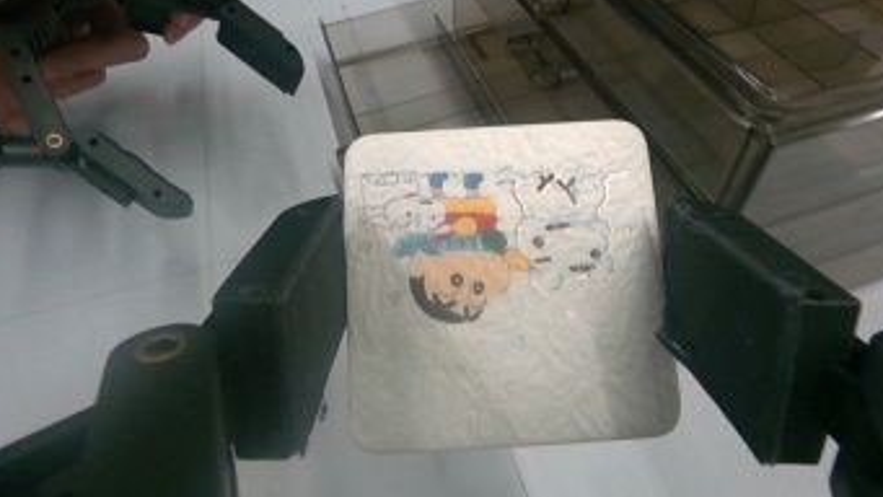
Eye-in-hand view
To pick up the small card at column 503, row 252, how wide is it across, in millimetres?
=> 51
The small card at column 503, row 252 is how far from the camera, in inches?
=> 3.6
